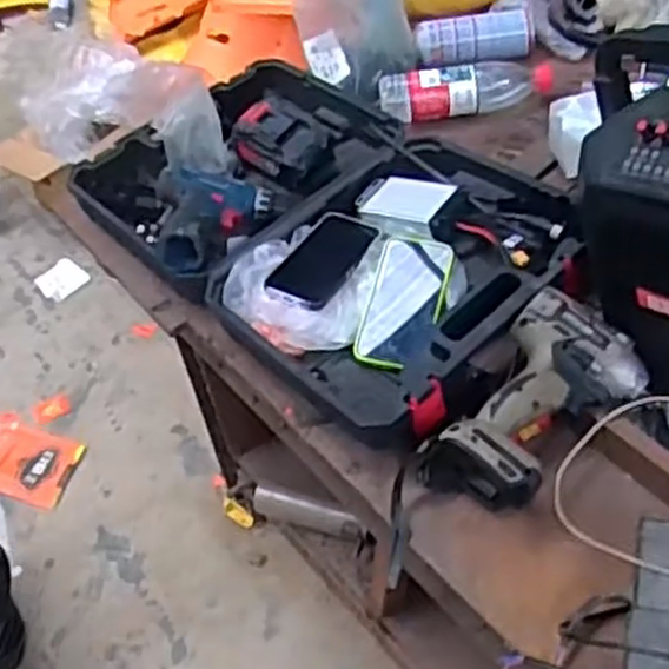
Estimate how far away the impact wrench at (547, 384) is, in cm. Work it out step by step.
Opposite edges: (582, 303), (442, 492)
True span across the line of sight ≈ 21.1 cm
Span in pixels = √((582 - 442)² + (492 - 303)²) = 235 px
Focal length ≈ 930 px
Depth = focal length · true span / span in pixels = 930 · 21.1 / 235 = 83.5 cm
